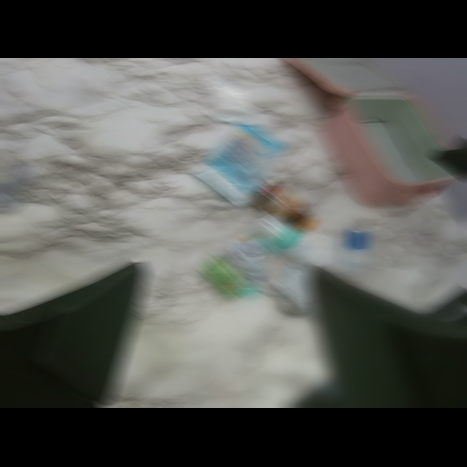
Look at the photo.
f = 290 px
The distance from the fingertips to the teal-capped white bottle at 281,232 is 30.0 centimeters.
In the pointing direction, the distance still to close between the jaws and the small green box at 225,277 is 13.2 centimeters.
